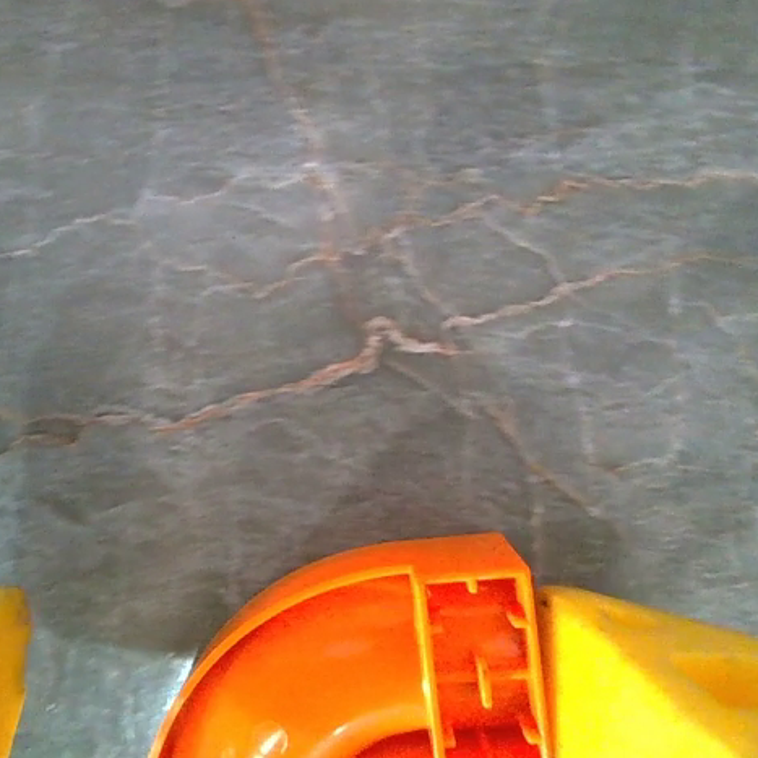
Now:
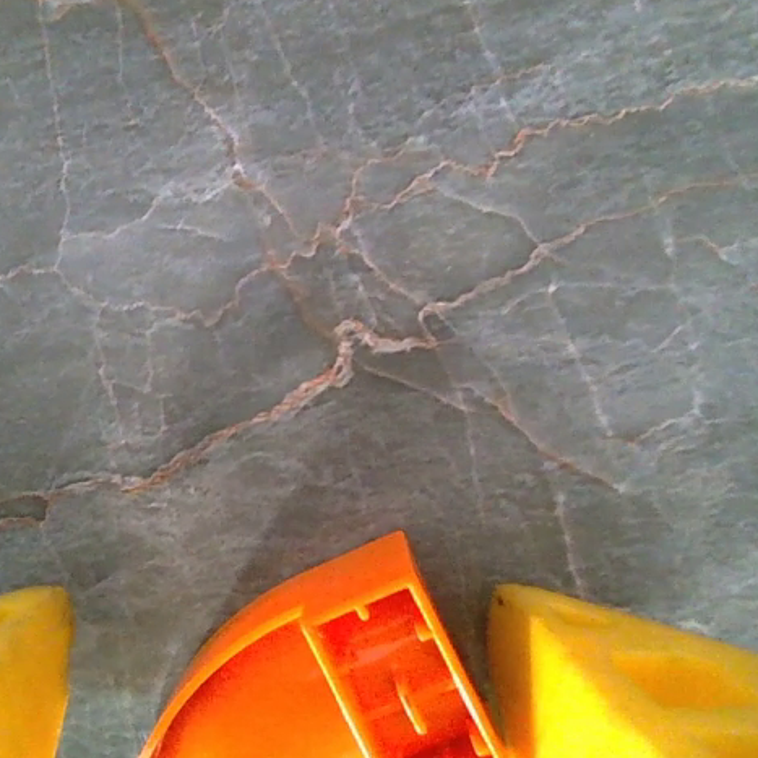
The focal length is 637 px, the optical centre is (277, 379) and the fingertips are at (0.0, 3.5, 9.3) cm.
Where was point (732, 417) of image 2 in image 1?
[702, 467]
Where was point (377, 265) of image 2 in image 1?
[417, 273]
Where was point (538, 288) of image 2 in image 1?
[553, 320]
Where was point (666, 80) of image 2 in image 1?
[697, 162]
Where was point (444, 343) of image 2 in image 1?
[461, 353]
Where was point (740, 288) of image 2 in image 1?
[730, 354]
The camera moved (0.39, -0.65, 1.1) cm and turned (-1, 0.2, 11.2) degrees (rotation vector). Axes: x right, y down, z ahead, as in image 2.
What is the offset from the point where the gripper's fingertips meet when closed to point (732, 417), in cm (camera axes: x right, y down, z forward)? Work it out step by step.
Match in image 1: (702, 467)
Lens distortion: small
Without the rotation = (702, 467) rotated by (1, -0.2, -11.2) degrees = (706, 372)
Parallax in y = 372 - 417 = -45 px
Pixels from centre = 372 - 379 = -7 px
Depth = (focal length × move down - pixels from centre × move ahead) / parallax = (637 × (-0.65) - (-7) × 1.1) / (-45) = (-414.05 - (-7.7)) / (-45) = -406.35 / (-45) = 9.0 cm
Right of the camera = (x - centre x) × depth / focal length = (732 - 277) × 9.0 / 637 = 6.4 cm
Down from the camera = (y - centre y) × depth / focal length = (417 - 379) × 9.0 / 637 = 0.5 cm
Offset = (right, down, depth) - fingertips = (6.4, 0.5, 9.0) - (0.0, 3.5, 9.3) = (6.4, -3.0, -0.3) cm
Between the fingers? no
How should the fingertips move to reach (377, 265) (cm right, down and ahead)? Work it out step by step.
Match in image 1: (417, 273)
Lens distortion: small
Without the rotation = (417, 273) rotated by (1, -0.2, -11.2) degrees = (391, 237)
Parallax in y = 237 - 265 = -28 px
Pixels from centre = 237 - 379 = -142 px
Depth = (focal length × move down - pixels from centre × move ahead) / parallax = (637 × (-0.65) - (-142) × 1.1) / (-28) = (-414.05 - (-156.2)) / (-28) = -257.85 / (-28) = 9.2 cm
Right of the camera = (x - centre x) × depth / focal length = (377 - 277) × 9.2 / 637 = 1.4 cm
Down from the camera = (y - centre y) × depth / focal length = (265 - 379) × 9.2 / 637 = -1.6 cm
Offset = (right, down, depth) - fingertips = (1.4, -1.6, 9.2) - (0.0, 3.5, 9.3) = (1.4, -5.1, -0.1) cm
Between the fingers? no
